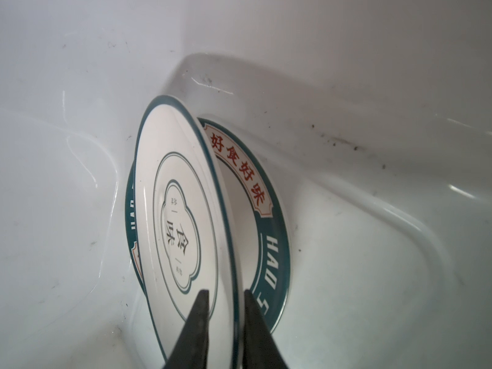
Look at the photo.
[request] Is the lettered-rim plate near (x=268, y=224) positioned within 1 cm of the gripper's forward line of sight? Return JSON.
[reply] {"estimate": false}
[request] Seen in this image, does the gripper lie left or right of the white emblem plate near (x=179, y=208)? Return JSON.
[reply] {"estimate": "right"}
